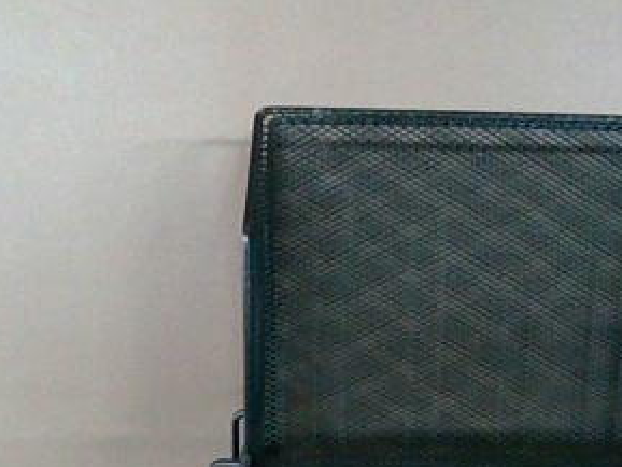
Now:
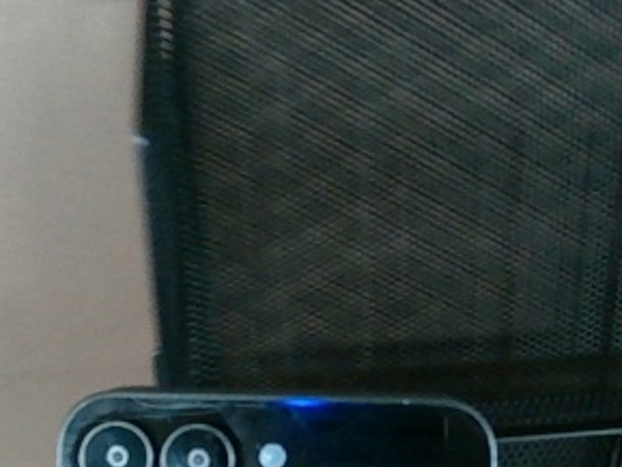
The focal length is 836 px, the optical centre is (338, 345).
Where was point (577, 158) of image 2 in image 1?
[589, 283]
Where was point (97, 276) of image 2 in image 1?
[189, 361]
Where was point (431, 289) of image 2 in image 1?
[465, 387]
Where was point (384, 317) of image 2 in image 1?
[424, 409]
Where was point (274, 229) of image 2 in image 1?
[336, 330]
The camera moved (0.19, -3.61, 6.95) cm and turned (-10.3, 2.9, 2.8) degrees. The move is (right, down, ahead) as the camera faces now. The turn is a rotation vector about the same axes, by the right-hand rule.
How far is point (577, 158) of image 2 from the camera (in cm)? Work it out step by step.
In image 1: (589, 283)
Lens distortion: small
Without the rotation = (589, 283) rotated by (10.3, -2.9, -2.8) degrees = (543, 119)
Shift in y = 119 - 158 = -39 px
Pixels from centre = 119 - 345 = -226 px
Depth = (focal length * move down - pixels from centre * move ahead) / shift = (836 * (-3.61) - (-226) * 6.95) / (-39) = (-3017.96 - (-1570.7)) / (-39) = -1447.26 / (-39) = 37.1 cm
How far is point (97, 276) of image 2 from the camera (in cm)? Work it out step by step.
In image 1: (189, 361)
Lens distortion: small
Without the rotation = (189, 361) rotated by (10.3, -2.9, -2.8) degrees = (140, 217)
Shift in y = 217 - 276 = -59 px
Pixels from centre = 217 - 345 = -128 px
Depth = (focal length * move down - pixels from centre * move ahead) / shift = (836 * (-3.61) - (-128) * 6.95) / (-59) = (-3017.96 - (-889.6)) / (-59) = -2128.36 / (-59) = 36.1 cm
